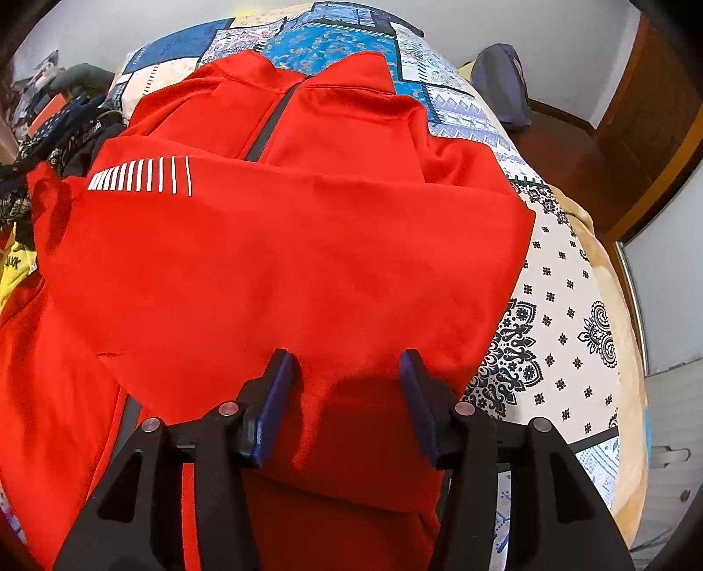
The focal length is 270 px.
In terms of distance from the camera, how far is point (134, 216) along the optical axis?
0.13 metres

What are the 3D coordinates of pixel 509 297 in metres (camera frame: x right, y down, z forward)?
(0.089, 0.003, 0.126)

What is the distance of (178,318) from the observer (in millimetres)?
115

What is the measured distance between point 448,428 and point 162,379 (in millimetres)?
121

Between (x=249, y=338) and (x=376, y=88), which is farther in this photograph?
(x=376, y=88)

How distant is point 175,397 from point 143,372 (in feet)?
0.07

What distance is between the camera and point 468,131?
0.804 ft

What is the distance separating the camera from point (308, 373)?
110 mm

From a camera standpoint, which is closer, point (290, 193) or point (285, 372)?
point (285, 372)

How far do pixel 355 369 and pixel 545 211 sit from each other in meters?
0.19

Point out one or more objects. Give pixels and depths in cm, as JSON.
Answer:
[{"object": "red zip jacket", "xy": [286, 242], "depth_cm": 13.7}]

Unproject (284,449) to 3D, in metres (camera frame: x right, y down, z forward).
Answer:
(-0.024, 0.065, 0.095)

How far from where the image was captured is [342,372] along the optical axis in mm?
111

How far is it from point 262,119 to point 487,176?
0.19 m

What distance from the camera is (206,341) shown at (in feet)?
0.37

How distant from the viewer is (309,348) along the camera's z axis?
11.5cm

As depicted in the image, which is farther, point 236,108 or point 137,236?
point 236,108

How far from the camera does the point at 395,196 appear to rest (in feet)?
0.49
